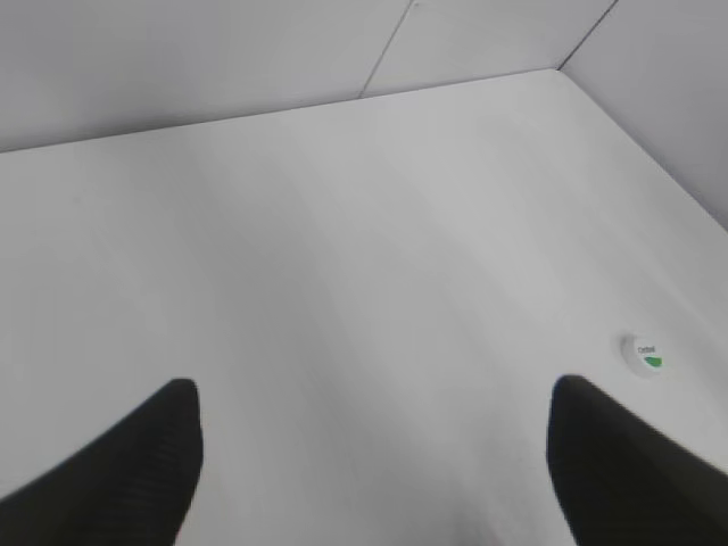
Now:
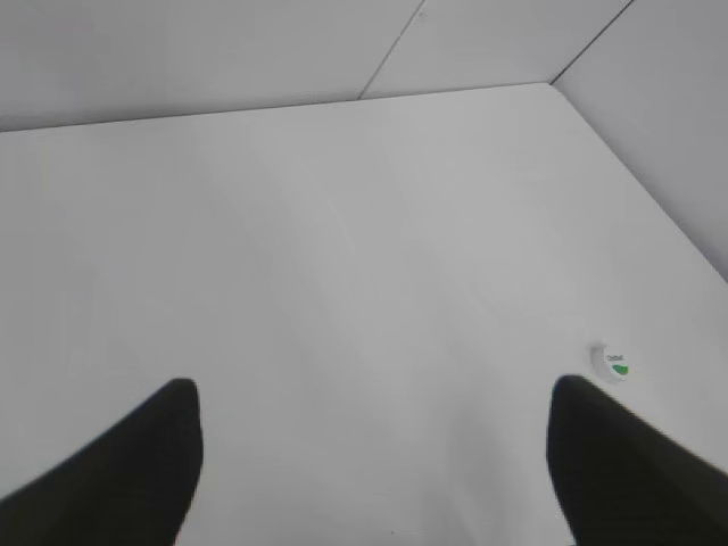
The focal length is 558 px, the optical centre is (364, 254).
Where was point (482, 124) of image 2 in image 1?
[491, 116]
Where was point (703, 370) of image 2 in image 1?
out of view
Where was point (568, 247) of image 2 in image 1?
[588, 236]
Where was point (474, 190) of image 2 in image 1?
[487, 184]
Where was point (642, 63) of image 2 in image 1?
[651, 42]
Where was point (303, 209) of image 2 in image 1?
[310, 215]
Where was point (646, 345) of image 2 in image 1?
[677, 333]
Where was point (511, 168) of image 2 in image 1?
[523, 159]
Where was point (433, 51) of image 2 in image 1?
[436, 44]
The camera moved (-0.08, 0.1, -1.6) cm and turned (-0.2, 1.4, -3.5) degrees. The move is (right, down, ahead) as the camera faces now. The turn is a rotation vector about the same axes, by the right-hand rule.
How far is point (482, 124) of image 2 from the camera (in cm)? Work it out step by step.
Match in image 1: (491, 116)
Lens distortion: small
Corrected for the turn = (491, 116) rotated by (0.2, -1.4, 3.5) degrees = (485, 122)
Parallax in x = 485 - 482 = 3 px, too small to triangulate
Depth by eye: about 63.6 cm
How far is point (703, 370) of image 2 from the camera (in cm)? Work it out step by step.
Match in image 1: out of view, so can't triangulate
Depth by eye: about 56.4 cm
